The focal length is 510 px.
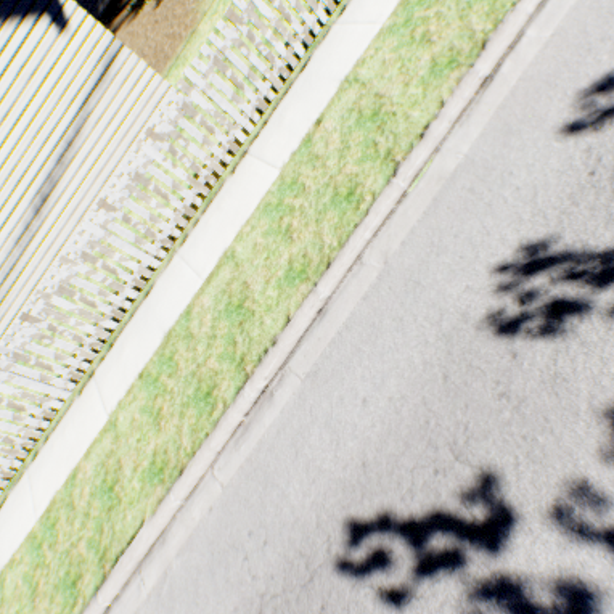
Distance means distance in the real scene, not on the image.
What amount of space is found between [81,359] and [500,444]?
6.61m

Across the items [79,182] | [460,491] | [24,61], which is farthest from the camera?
[79,182]

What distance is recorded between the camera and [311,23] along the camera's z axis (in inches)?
300

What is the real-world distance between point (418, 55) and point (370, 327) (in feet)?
10.7

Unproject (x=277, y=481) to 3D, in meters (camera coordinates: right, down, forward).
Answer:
(-0.26, 1.59, 4.65)

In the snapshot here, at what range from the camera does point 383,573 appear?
3613mm

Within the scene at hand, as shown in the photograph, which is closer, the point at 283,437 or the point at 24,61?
the point at 283,437

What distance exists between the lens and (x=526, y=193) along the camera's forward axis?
420 cm

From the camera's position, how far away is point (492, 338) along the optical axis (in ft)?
12.6

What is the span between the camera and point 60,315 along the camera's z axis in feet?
24.8

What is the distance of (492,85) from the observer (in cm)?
500

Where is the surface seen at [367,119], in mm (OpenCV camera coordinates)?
(700, -2136, 5926)

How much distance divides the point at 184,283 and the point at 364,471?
13.4 ft

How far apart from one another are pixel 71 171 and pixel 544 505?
939 centimetres

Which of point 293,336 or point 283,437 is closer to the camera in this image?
point 283,437

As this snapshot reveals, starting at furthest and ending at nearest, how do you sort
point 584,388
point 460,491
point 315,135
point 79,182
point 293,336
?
point 79,182
point 315,135
point 293,336
point 460,491
point 584,388

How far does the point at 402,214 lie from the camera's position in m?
5.06

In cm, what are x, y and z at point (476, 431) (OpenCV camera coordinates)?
(121, 89, 361)

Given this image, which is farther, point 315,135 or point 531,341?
point 315,135

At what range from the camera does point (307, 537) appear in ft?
13.7

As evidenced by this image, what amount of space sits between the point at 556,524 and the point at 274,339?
3.12 m

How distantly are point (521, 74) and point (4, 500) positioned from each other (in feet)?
29.5

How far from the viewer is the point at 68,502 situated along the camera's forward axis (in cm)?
669
